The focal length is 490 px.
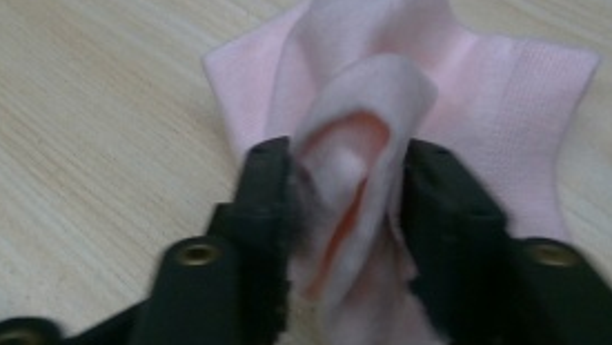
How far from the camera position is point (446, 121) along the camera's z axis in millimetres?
110

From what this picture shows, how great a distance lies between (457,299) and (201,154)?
0.09 meters

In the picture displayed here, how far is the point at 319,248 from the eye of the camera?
0.269 feet

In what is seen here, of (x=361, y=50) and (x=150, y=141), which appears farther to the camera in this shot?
(x=150, y=141)

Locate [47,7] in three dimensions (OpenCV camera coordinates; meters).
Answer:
(-0.084, -0.054, 0.153)

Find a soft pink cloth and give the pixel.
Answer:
(410,70)

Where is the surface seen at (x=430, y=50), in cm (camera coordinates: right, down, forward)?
(2.9, -2.8, 11.0)

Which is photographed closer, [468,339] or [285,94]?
[468,339]

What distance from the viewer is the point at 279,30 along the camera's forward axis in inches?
5.00

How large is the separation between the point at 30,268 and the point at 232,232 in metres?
0.09

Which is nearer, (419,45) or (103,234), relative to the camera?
(419,45)

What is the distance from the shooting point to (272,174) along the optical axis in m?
0.08

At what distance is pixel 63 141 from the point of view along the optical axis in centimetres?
13.9

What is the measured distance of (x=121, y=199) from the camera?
13.3 centimetres

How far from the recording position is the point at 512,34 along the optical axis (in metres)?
0.14

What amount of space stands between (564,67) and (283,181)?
0.08m

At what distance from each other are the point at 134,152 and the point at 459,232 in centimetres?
9.8

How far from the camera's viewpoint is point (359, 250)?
0.08 meters
